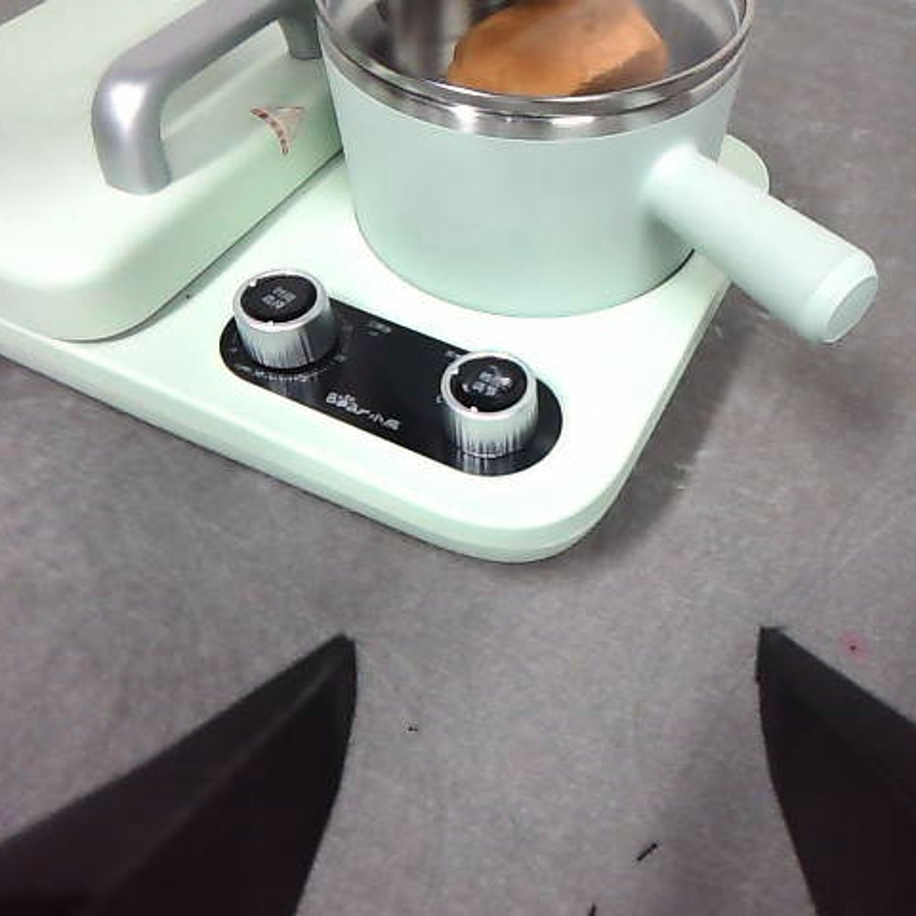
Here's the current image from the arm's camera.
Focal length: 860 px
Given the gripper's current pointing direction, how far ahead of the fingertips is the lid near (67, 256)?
8.0 in
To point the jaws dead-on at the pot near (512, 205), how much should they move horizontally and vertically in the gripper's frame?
left: 0.6 in, then up: 1.8 in
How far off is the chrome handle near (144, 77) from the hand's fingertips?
11.3 in
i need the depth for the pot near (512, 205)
11.8 in
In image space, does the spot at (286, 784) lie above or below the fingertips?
below
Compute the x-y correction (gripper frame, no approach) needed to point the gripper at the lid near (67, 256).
left: 6.7 in, then up: 1.1 in
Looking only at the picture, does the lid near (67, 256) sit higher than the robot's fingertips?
yes
